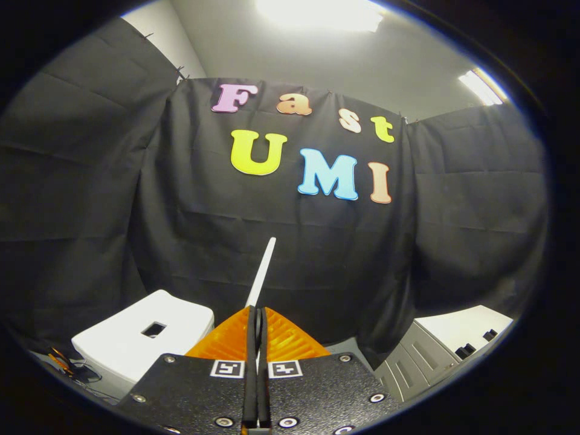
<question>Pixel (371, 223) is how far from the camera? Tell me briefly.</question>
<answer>It's 112 centimetres away.</answer>
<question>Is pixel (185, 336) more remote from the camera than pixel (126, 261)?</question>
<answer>Nope.</answer>
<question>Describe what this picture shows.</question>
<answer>A fisheye view shows a gripper holding a thin white stick in front of black cloth with colorful letters on it, with white furniture on either side.</answer>
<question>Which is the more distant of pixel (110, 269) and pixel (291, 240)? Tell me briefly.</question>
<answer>Pixel (291, 240) is further.</answer>
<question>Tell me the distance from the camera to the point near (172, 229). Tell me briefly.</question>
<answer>That's 86 centimetres.</answer>
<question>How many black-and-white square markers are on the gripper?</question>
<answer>There are two square markers on the gripper.</answer>
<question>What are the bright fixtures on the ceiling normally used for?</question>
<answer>Lighting the room</answer>
